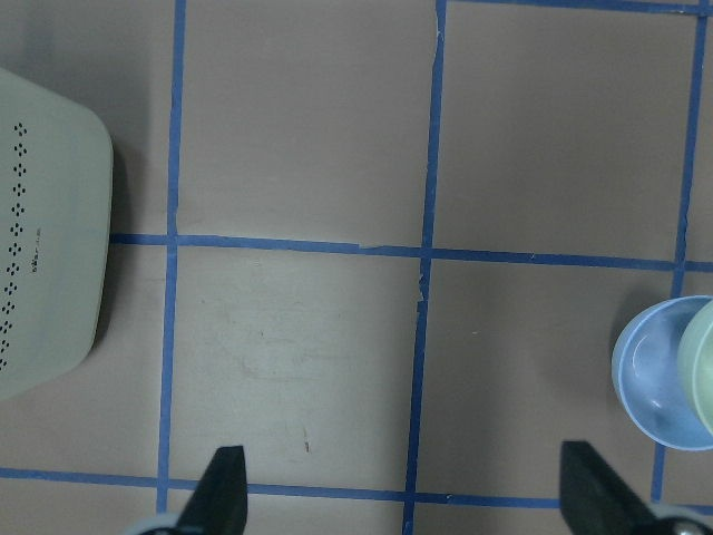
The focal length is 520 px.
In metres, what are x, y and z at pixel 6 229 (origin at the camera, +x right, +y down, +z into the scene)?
(-0.227, -0.026, 0.331)

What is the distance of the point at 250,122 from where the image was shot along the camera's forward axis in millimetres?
479

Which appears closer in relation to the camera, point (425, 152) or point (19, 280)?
point (19, 280)

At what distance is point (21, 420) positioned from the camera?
49.6cm

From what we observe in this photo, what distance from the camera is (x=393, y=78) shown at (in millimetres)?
476

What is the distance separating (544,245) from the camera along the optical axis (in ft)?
1.598

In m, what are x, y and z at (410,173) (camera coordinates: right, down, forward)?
(0.048, -0.090, 0.482)

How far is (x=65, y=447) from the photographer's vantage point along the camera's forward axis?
498 millimetres

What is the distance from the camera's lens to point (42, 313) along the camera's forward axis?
38.3 cm

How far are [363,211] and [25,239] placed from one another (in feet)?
0.884

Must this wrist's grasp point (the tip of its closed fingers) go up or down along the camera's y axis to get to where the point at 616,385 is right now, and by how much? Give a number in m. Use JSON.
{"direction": "down", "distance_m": 0.042}

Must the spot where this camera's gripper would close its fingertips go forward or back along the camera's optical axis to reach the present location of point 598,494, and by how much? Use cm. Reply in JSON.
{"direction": "back", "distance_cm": 3.8}

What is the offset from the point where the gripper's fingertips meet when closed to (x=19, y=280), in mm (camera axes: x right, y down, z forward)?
(-243, -50, 190)

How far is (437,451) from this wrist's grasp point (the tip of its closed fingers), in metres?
0.365

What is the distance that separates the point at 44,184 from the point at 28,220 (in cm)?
3.0

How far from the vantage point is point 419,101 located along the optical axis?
47.8 cm

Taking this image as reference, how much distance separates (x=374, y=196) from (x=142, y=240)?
0.222 m

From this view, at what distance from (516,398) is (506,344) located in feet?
0.174

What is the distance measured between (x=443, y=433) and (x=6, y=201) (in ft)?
1.326

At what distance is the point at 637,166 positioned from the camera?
48.2 centimetres

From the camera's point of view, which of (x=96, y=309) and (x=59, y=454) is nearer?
(x=96, y=309)

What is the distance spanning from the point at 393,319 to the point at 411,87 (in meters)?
0.216

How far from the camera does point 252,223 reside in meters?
0.485

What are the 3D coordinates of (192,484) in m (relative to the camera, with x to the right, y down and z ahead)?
(-0.162, 0.208, 0.501)

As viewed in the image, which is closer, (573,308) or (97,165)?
(97,165)

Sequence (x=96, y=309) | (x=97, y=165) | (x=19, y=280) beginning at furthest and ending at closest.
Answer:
(x=96, y=309) → (x=97, y=165) → (x=19, y=280)

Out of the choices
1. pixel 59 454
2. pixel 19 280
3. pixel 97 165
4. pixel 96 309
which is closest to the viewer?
pixel 19 280
